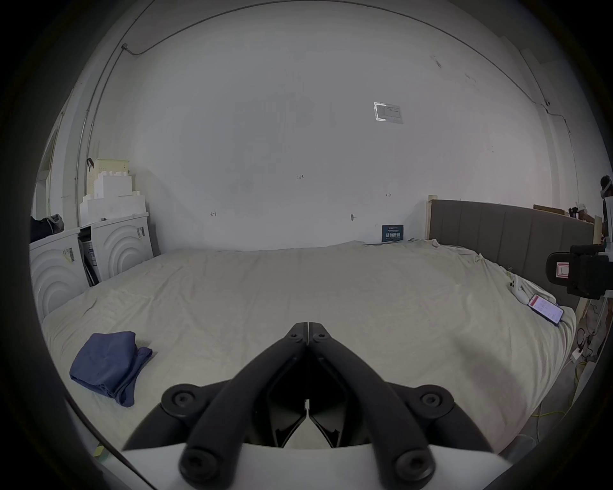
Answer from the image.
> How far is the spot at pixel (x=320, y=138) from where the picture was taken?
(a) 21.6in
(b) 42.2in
b
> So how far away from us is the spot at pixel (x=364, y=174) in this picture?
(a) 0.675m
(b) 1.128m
b
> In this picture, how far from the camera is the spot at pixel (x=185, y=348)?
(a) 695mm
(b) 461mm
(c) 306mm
c
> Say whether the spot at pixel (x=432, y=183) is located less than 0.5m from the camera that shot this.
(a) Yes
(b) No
b
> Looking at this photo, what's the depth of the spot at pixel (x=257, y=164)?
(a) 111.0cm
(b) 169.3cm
a
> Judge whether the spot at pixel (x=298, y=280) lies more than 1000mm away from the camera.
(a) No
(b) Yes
a
